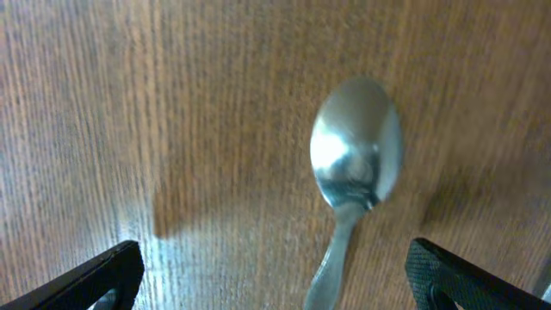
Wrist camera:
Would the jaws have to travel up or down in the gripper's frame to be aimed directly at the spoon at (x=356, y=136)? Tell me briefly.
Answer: Shift up.
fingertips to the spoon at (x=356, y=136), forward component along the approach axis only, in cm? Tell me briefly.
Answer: 1.4cm.
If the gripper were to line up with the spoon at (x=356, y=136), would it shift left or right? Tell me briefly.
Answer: Right, no doubt.
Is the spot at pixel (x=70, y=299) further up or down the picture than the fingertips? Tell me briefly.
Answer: In the picture, the spot at pixel (x=70, y=299) appears further down.
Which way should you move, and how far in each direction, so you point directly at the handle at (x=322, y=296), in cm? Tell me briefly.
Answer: Move 1.9cm right and 2.5cm down.
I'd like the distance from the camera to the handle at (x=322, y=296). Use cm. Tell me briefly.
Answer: Somewhere near 10.9cm.
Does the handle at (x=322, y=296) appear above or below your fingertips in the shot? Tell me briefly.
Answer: In the shot, the handle at (x=322, y=296) is below the fingertips.
